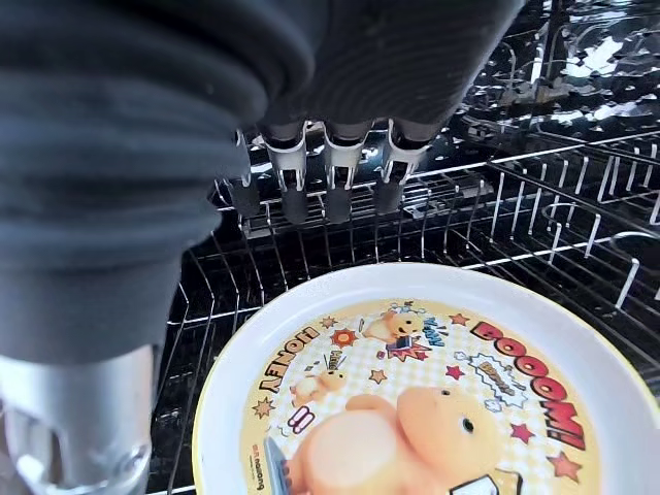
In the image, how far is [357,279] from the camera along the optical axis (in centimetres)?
22.0

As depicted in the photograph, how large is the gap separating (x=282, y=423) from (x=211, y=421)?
0.04m

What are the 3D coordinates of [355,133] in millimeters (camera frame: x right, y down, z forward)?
(16, -53, 132)

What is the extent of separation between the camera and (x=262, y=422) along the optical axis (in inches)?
7.32

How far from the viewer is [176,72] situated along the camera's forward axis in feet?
0.19

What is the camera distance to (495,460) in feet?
0.52

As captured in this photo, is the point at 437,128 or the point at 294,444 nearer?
the point at 437,128

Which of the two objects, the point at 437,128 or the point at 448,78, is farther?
the point at 437,128

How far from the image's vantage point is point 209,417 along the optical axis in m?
0.17

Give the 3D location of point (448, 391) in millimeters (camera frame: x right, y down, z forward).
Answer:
(75, 72, 183)

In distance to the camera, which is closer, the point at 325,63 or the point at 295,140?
the point at 325,63

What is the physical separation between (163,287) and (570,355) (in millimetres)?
207

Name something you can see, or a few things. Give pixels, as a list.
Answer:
- plate [433, 392]
- dishwasher rack [537, 195]

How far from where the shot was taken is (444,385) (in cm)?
18.6

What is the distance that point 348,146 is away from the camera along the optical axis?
0.459 feet

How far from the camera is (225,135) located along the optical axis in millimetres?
74

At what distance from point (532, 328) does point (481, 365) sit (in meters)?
0.04

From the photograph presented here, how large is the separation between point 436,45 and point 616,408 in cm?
19.1
